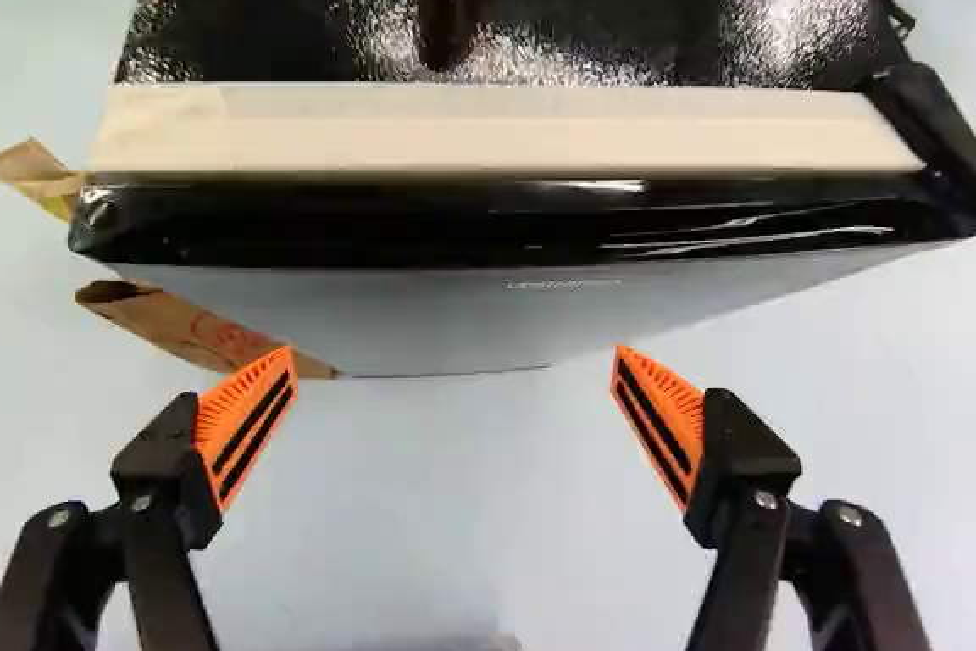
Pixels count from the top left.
Which way should the pale strip be pushed to move it toward the middle of the photo, left or right? right
If the robot turns its camera a little to the left, does the pale strip move toward the middle of the view? yes
